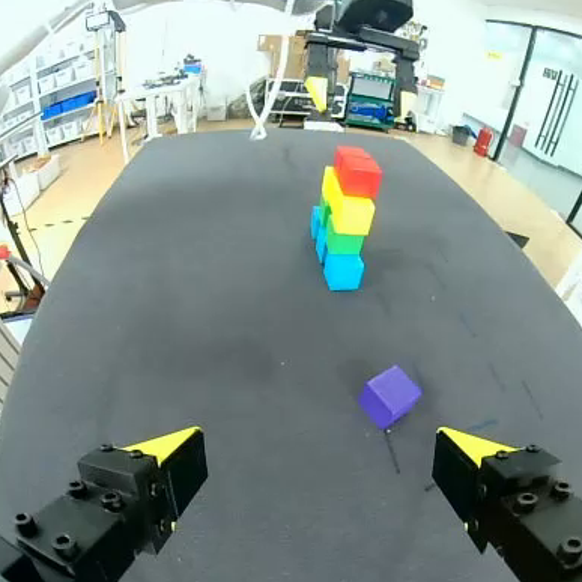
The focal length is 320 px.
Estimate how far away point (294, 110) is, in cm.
298.3
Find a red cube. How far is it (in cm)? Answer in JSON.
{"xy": [360, 173], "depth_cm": 25.4}
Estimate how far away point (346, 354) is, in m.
0.266
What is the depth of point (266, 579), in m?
0.142
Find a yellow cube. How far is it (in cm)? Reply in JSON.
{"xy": [354, 212], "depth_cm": 26.7}
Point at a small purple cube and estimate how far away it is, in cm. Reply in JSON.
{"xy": [390, 393], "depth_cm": 21.1}
